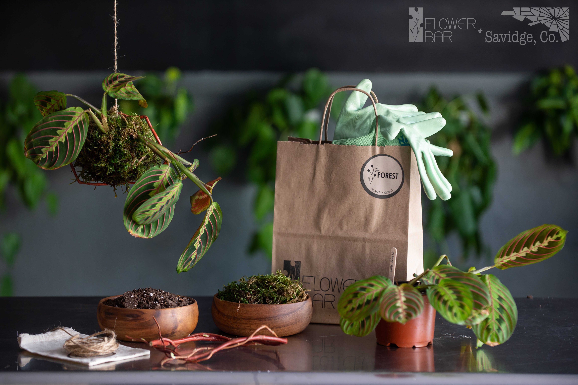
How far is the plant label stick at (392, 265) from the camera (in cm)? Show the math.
Endpoints: (394, 247), (391, 281)
True size ≈ 5.6 cm
Size in pixels = sqrt((394 - 391)^2 + (281 - 247)^2) = 34 px
Focal length ≈ 1180 px
Distance from the camera = focal length * true size / size in pixels = 1180 * 5.6 / 34 = 194.4 cm
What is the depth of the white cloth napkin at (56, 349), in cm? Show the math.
Endpoints: (18, 335), (149, 353)
True size ≈ 20.3 cm
Size in pixels = sqrt((149 - 18)^2 + (353 - 335)^2) = 132 px
Distance from the camera = focal length * true size / size in pixels = 1180 * 20.3 / 132 = 181.5 cm
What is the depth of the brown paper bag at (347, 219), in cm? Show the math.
Endpoints: (329, 141), (329, 323)
True size ≈ 30.7 cm
Size in pixels = 323 - 141 = 182 px
Distance from the camera = focal length * true size / size in pixels = 1180 * 30.7 / 182 = 199.0 cm
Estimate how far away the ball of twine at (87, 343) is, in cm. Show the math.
Endpoints: (63, 347), (116, 337)
True size ≈ 8.2 cm
Size in pixels = sqrt((116 - 63)^2 + (347 - 337)^2) = 54 px
Distance from the camera = focal length * true size / size in pixels = 1180 * 8.2 / 54 = 179.2 cm
